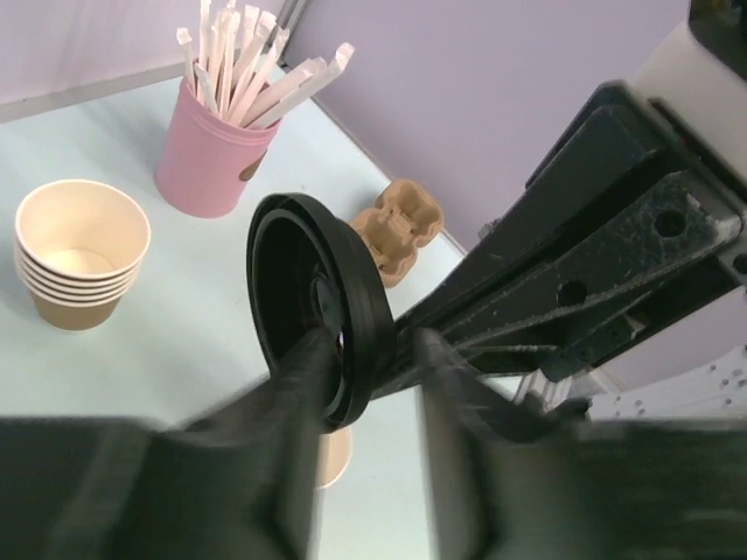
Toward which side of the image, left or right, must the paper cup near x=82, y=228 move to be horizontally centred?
Right.
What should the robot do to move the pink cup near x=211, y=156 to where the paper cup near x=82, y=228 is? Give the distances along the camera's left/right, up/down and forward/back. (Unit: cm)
Left: 7.9 centimeters, then down: 8.8 centimeters, then back: 9.5 centimeters.
